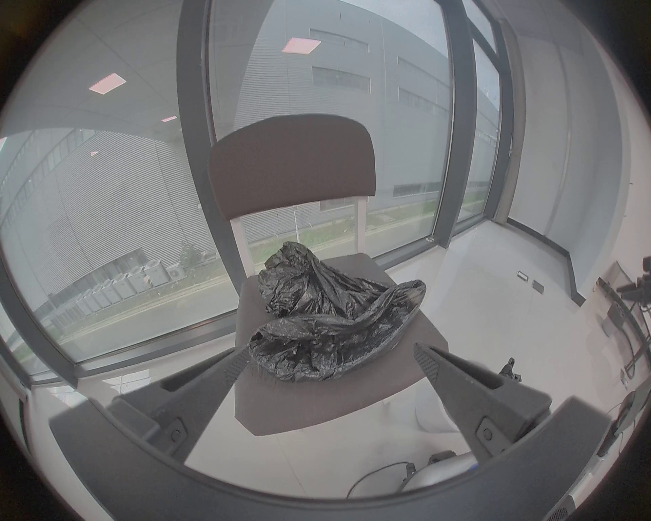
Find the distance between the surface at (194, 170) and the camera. 327 millimetres
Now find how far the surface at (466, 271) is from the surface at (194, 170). 1525 millimetres
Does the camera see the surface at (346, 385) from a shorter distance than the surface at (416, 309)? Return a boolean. true
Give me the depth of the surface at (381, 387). 223 millimetres
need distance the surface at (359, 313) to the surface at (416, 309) 107 millimetres
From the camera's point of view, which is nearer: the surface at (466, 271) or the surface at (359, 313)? the surface at (359, 313)
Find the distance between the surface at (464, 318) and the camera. 750 millimetres
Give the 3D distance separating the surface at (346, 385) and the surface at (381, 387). 54 millimetres
